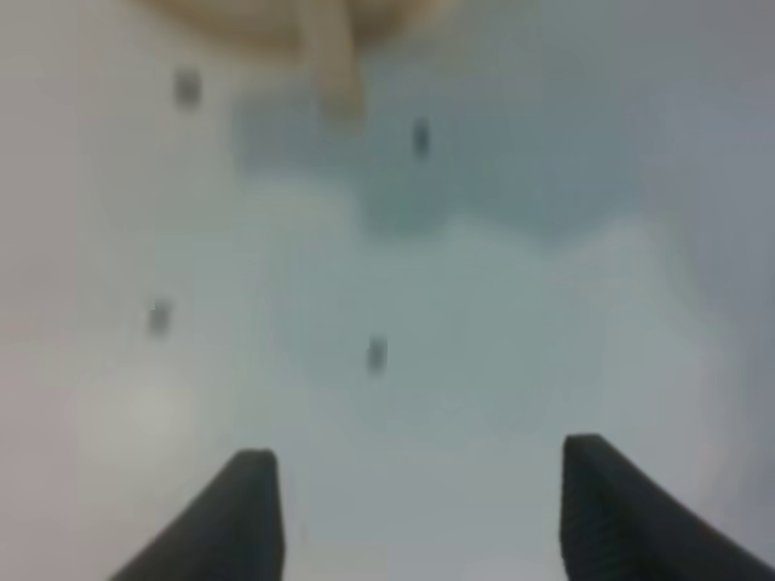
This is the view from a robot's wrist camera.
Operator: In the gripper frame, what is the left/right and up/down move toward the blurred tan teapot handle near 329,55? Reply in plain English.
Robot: Move 1.6 centimetres left and 5.4 centimetres up.
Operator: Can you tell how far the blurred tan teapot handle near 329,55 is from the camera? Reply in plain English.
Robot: Roughly 21.3 centimetres.
